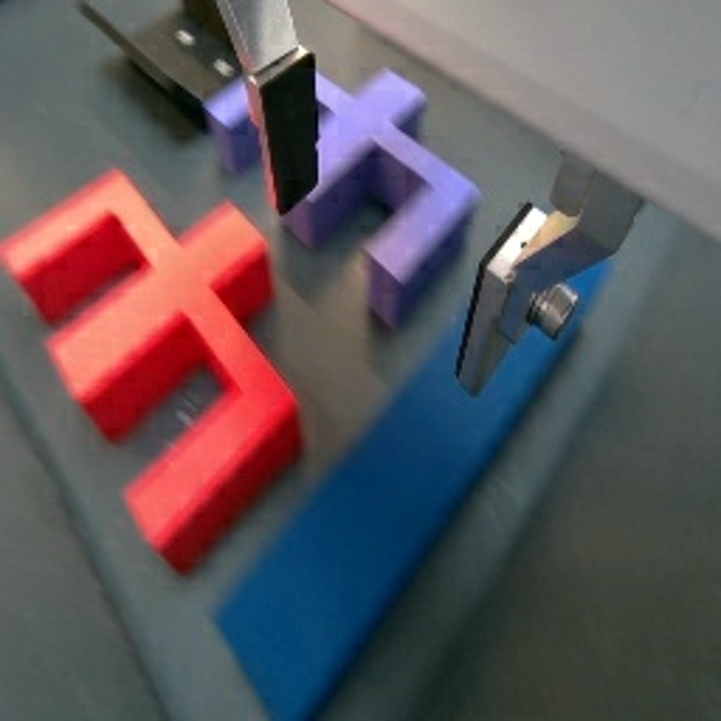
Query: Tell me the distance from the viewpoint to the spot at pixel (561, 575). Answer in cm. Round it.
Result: Measured from the camera, the spot at pixel (561, 575) is 15 cm away.
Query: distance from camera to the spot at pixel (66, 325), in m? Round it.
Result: From the viewpoint of this photo, the spot at pixel (66, 325) is 0.24 m away.
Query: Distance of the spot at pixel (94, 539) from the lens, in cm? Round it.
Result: The depth of the spot at pixel (94, 539) is 19 cm.
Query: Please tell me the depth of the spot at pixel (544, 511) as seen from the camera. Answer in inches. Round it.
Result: The range from the camera to the spot at pixel (544, 511) is 7 in.
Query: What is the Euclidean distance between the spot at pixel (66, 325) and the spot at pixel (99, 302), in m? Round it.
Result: The direct distance between the spot at pixel (66, 325) and the spot at pixel (99, 302) works out to 0.02 m.
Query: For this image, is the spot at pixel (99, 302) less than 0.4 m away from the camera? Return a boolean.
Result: true
